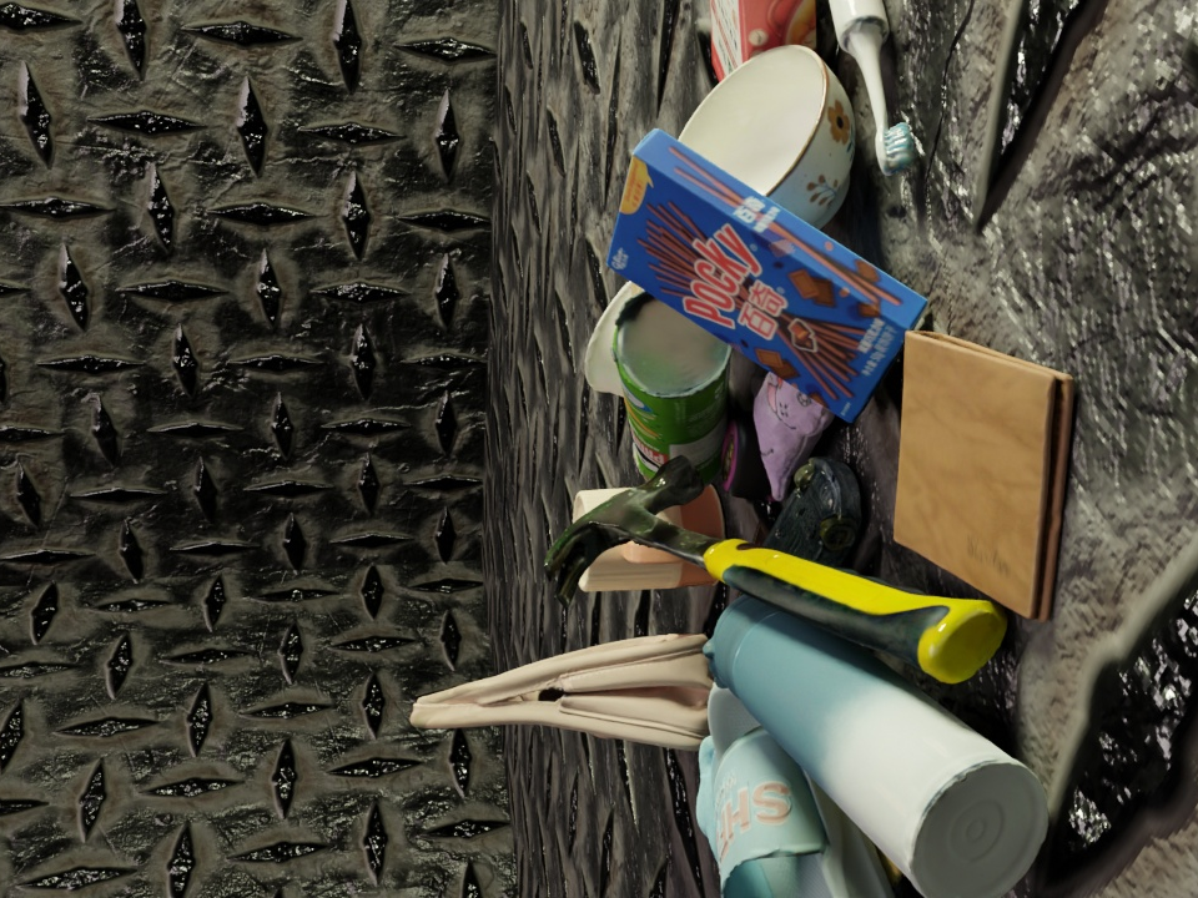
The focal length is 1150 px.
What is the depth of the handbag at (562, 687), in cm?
92.2
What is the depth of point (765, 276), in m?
0.555
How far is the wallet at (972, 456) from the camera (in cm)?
48.4
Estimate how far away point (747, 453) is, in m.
0.715
